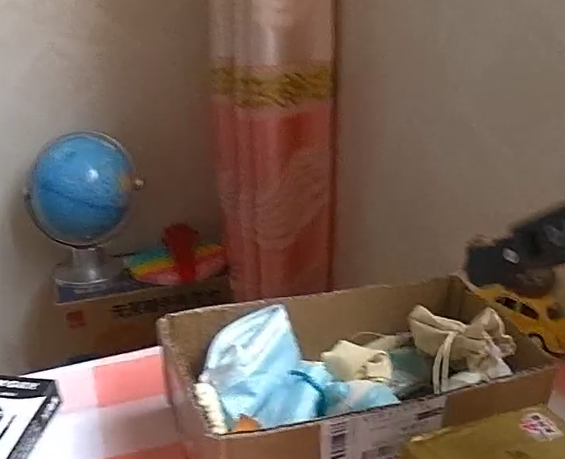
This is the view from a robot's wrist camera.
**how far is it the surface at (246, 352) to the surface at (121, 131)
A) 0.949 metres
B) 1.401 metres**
A

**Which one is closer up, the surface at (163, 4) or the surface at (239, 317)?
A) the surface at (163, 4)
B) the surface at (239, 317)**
B

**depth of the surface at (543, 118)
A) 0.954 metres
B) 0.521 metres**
B

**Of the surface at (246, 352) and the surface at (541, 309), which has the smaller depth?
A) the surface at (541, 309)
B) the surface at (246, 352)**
B

